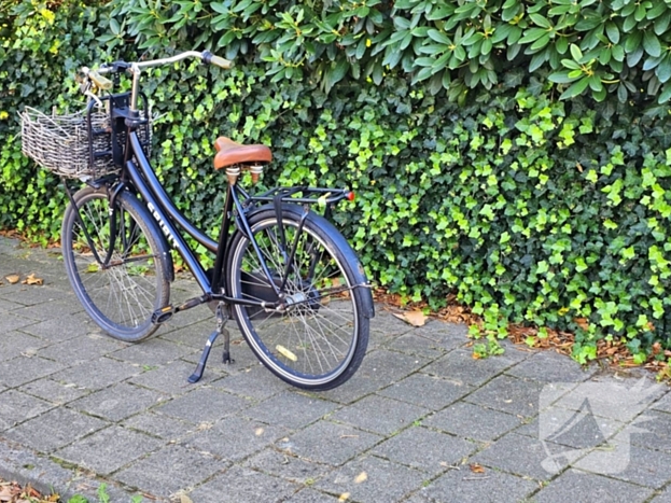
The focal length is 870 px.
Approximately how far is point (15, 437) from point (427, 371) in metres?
1.77

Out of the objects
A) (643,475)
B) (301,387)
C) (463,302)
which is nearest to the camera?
(643,475)

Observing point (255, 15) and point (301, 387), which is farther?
point (255, 15)

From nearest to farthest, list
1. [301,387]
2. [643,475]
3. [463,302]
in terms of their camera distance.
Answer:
1. [643,475]
2. [301,387]
3. [463,302]

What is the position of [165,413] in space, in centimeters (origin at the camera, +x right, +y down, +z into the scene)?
(-69, 66, 355)

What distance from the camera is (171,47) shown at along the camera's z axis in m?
5.09

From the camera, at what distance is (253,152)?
11.7 feet

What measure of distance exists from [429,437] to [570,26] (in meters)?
1.83

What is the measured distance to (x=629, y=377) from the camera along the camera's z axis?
3849 mm

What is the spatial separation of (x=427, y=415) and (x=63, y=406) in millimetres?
1510

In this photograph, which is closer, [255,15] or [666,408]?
[666,408]

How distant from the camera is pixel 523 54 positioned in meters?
3.98

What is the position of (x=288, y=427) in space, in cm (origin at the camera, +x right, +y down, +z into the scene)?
(-19, 69, 341)

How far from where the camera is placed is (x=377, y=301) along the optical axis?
4857 millimetres

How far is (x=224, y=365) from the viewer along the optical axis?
402 centimetres

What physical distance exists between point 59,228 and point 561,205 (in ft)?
11.8

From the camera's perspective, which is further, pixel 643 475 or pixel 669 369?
pixel 669 369

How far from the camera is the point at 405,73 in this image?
14.5 ft

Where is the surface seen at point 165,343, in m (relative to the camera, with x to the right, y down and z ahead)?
(-0.85, 0.46, 4.34)

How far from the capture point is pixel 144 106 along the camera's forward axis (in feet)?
13.9

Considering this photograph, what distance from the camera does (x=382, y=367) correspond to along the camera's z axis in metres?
3.99

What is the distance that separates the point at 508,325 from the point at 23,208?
12.3 feet

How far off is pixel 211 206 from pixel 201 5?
1222 mm
